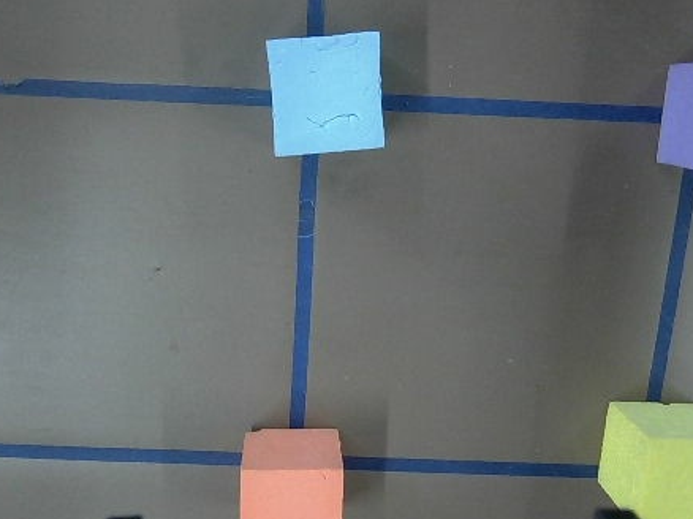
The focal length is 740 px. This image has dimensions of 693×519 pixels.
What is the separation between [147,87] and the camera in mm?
436

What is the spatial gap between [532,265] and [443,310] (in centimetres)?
6.3

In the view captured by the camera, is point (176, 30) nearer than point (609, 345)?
Yes

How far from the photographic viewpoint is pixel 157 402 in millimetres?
477

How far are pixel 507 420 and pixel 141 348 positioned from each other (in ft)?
0.80

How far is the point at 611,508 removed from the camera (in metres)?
0.51

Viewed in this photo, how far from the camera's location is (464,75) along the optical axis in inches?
17.55

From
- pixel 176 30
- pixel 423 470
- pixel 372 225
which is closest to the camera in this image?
pixel 176 30

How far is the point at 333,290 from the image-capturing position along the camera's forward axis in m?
0.47

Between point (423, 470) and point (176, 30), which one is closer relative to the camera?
point (176, 30)

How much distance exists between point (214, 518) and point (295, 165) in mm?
245

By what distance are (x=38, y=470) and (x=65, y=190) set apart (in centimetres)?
19.1

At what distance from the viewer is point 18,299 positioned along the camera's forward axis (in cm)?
45.7

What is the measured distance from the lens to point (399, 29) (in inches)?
17.25

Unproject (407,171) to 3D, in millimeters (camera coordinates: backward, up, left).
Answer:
(-456, 54, -37)

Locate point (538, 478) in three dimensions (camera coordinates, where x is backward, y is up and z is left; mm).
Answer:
(-504, -148, -130)

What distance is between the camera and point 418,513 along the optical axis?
50.4 centimetres

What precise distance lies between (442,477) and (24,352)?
28.8cm

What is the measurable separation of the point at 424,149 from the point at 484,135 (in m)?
0.04

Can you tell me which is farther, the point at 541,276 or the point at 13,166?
the point at 541,276

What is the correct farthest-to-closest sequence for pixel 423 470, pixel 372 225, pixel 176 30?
pixel 423 470 → pixel 372 225 → pixel 176 30

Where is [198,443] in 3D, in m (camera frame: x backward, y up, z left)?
(-0.485, -0.123, 0.098)

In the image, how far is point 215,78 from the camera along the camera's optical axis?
1.435ft
